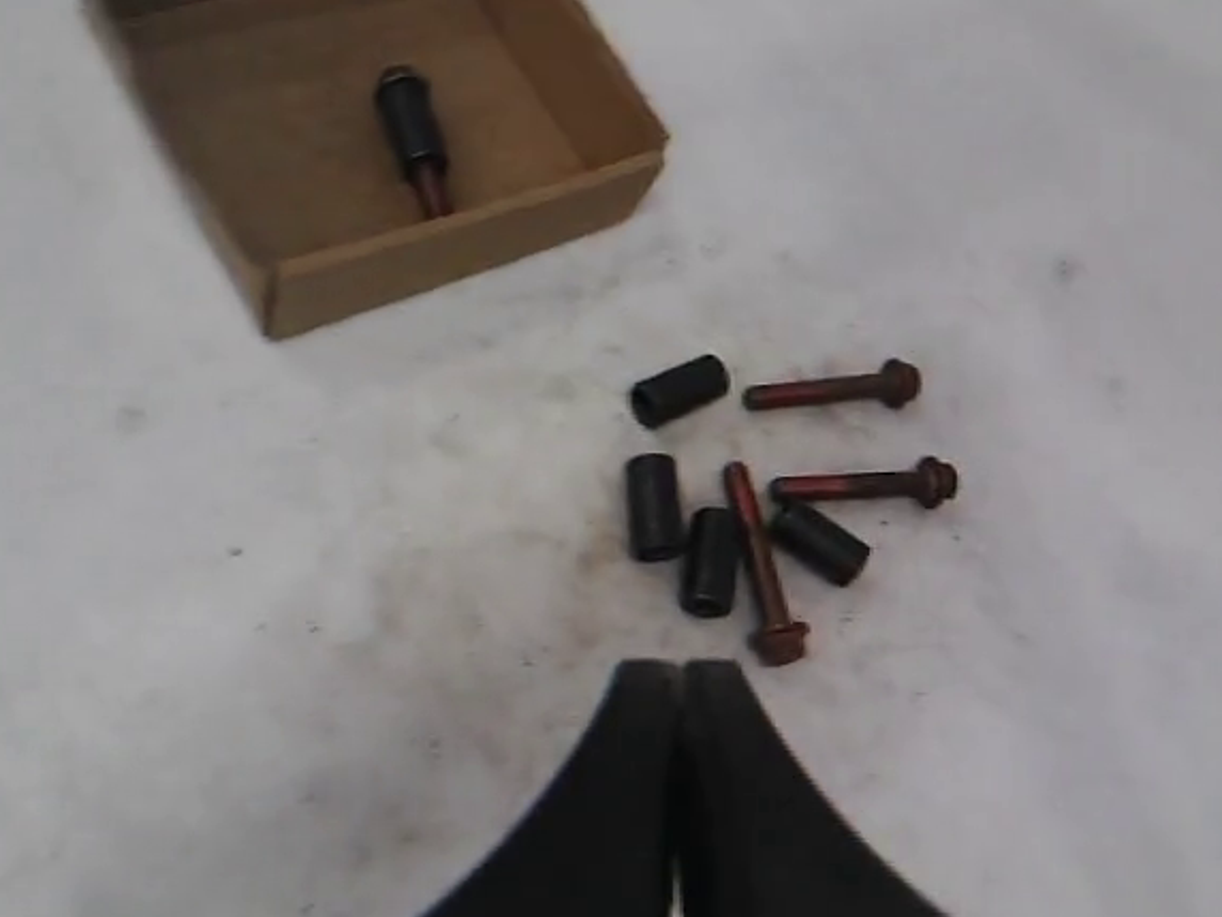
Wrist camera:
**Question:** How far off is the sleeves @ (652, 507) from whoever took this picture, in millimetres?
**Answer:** 348 millimetres.

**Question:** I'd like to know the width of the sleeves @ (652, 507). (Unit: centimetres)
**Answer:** Around 1.8 centimetres across.

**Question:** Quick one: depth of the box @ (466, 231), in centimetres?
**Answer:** Somewhere near 35.3 centimetres.

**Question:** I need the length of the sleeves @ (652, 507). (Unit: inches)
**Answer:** 1.4 inches, roughly.

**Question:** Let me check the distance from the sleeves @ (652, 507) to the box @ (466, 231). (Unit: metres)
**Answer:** It's about 0.111 metres.

